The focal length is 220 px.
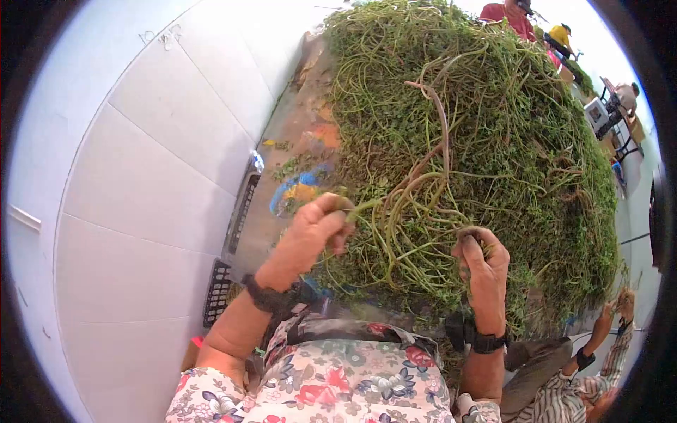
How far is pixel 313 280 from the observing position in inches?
16.70

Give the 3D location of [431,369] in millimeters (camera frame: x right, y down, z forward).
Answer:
(125, 200, 216)

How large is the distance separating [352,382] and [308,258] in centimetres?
16.5

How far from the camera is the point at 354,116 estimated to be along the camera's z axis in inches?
19.19

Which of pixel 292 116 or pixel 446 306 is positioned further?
pixel 292 116

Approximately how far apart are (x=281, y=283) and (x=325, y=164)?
0.310 meters

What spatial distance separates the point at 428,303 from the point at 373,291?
0.117m

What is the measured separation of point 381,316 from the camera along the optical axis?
1.285 ft

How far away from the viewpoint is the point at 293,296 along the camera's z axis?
0.294 meters

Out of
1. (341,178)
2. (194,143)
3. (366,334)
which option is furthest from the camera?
(194,143)

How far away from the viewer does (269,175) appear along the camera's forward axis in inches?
19.47

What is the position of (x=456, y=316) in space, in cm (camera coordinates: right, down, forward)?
(24.2, 20.1, 36.2)

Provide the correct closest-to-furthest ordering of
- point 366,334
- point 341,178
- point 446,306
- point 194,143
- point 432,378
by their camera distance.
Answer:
point 432,378
point 366,334
point 446,306
point 341,178
point 194,143

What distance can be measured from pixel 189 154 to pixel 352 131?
0.965 meters

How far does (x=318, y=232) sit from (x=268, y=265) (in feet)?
0.245

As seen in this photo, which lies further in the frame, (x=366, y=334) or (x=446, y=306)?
(x=446, y=306)

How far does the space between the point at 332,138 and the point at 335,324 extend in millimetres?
405

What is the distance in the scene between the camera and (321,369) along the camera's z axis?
20.4 centimetres

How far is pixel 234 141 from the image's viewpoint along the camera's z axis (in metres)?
1.190

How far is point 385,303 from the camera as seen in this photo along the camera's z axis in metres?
0.397

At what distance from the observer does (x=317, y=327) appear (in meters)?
0.343

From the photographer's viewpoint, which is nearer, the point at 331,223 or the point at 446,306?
the point at 331,223

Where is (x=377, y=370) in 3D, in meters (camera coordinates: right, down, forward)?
(0.050, 0.190, 0.219)
